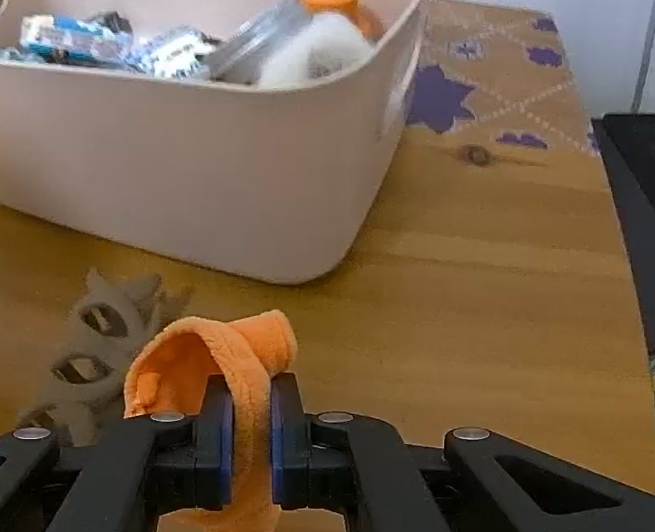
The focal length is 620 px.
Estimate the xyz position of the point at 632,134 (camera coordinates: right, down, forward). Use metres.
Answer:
(0.243, -0.100, 0.441)

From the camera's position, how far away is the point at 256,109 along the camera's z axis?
197mm

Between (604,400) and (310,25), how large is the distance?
7.78 inches

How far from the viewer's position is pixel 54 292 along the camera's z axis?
0.273 meters

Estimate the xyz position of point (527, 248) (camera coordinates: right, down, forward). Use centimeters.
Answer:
(9.8, -0.8, 29.2)

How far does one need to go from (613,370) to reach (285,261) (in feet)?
0.496

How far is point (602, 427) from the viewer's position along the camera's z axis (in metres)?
0.227

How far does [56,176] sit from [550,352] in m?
0.237

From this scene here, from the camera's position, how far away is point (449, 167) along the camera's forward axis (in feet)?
1.085

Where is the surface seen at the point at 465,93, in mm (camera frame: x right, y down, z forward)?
(90, -109, 379)

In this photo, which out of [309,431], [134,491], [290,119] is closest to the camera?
[134,491]

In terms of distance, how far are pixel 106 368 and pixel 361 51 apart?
0.543 ft

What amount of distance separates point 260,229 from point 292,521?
0.114m

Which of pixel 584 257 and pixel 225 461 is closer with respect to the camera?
pixel 225 461

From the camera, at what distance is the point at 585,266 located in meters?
0.285

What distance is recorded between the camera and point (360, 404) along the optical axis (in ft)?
0.786

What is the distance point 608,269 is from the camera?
0.929 ft

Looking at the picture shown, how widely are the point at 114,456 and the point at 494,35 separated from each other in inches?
16.96

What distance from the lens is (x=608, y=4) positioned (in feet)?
1.446

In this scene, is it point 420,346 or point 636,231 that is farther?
point 636,231

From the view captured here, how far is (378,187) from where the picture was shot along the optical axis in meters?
0.316

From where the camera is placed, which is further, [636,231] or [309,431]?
[636,231]

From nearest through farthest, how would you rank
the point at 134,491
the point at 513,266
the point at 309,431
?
the point at 134,491 < the point at 309,431 < the point at 513,266
